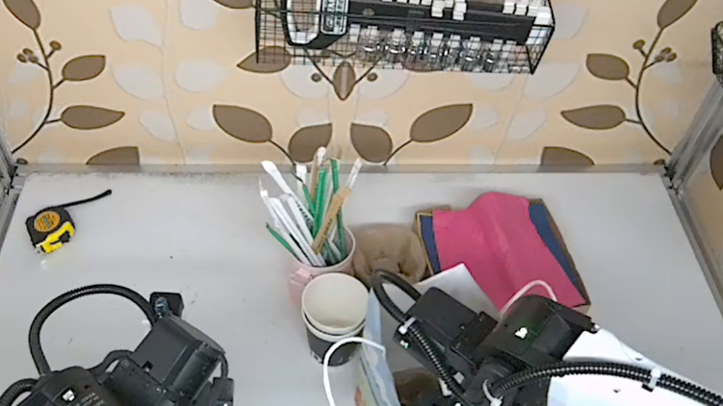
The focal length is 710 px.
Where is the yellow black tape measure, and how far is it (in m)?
(51, 229), 1.110 m
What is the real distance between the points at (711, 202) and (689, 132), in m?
0.125
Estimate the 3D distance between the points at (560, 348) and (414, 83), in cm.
67.8
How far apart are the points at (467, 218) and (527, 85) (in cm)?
23.9
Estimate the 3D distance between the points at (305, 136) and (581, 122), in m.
0.462
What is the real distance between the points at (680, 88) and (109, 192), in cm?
94.4
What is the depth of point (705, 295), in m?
1.069
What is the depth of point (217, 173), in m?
1.223
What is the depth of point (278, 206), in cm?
90.0
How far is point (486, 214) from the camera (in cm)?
106.5
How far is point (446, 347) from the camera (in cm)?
60.4
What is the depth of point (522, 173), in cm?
123.8
